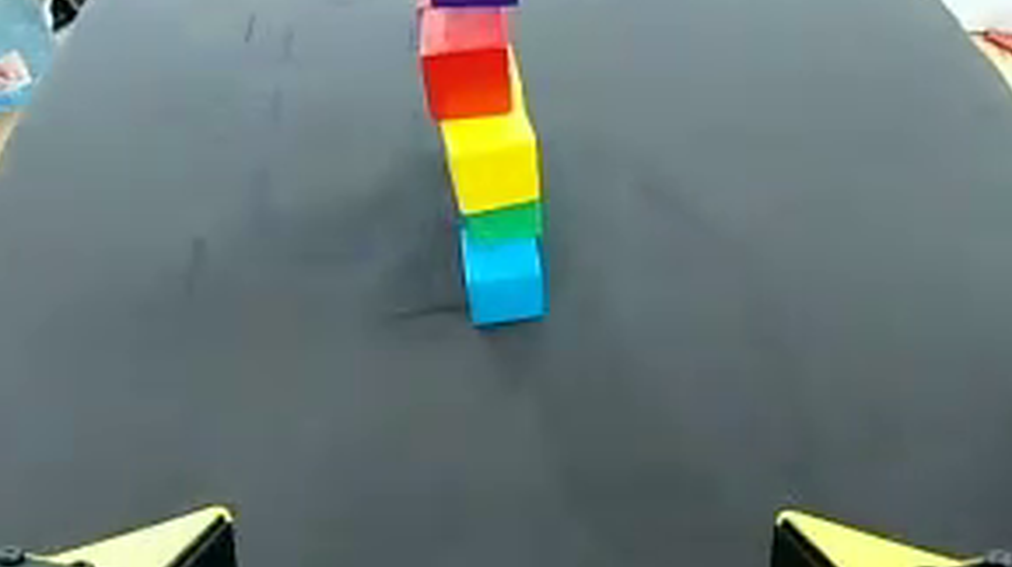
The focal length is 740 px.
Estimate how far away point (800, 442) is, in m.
0.266
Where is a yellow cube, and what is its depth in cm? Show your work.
Pixel: (491, 148)
Edges: (445, 154), (530, 133)
Size in pixels = sqrt((530 - 445)^2 + (154 - 133)^2) = 88 px
Real size: about 3.0 cm
Distance = focal length * real size / size in pixels = 740 * 3.0 / 88 = 25.2 cm
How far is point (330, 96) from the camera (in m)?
0.426
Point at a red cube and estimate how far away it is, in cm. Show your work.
Pixel: (460, 43)
Edges: (465, 12), (465, 117)
Size in pixels = 117 - 12 = 105 px
Real size: about 3.8 cm
Distance = focal length * real size / size in pixels = 740 * 3.8 / 105 = 26.8 cm
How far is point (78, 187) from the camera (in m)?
0.398
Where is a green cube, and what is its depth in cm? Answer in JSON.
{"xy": [509, 222], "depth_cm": 28.4}
